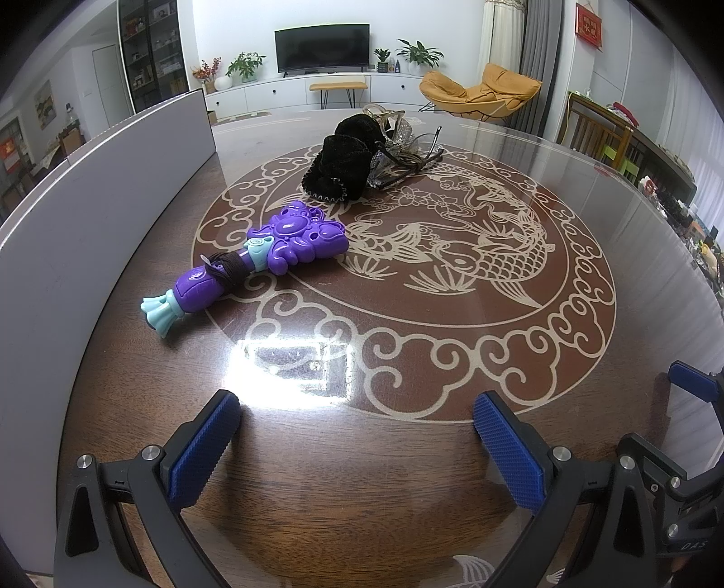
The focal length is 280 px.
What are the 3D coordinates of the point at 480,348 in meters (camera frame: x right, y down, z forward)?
(0.063, 0.016, 0.129)

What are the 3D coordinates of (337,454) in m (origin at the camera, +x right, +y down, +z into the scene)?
(-0.007, 0.056, 0.103)

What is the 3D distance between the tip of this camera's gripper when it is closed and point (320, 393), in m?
0.019

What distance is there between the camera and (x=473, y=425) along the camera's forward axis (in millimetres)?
107

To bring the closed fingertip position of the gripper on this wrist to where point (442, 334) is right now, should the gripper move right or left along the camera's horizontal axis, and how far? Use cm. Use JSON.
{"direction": "right", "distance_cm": 4.4}

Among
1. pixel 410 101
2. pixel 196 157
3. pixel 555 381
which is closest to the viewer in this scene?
pixel 555 381

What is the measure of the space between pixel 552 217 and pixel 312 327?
0.239 meters

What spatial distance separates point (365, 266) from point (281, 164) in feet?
0.597

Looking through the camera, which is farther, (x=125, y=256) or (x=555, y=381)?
(x=125, y=256)

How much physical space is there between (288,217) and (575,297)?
0.199m

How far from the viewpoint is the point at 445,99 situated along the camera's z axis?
1.269 metres

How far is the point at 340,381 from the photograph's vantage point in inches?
4.78

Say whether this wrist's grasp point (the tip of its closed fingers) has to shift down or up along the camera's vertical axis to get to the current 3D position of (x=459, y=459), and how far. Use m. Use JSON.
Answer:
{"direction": "down", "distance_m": 0.025}

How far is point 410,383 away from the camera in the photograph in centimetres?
12.0

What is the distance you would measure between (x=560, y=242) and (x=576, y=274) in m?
0.038

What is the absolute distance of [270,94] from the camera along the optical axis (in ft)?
6.170

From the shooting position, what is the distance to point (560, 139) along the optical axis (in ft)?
4.783

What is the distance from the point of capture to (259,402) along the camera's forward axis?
116 mm

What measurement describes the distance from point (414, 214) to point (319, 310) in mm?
108

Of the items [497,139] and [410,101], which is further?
[410,101]

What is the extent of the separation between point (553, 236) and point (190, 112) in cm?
40.0

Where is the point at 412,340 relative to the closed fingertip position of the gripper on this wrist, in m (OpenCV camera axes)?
(0.028, -0.023, 0.002)

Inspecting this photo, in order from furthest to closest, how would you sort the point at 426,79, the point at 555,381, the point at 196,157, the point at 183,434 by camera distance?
the point at 426,79 → the point at 196,157 → the point at 555,381 → the point at 183,434

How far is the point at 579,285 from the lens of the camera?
0.155m

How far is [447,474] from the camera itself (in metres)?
0.096

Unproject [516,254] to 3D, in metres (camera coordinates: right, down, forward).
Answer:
(0.115, -0.043, 0.171)

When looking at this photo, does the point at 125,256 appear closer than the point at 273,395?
No
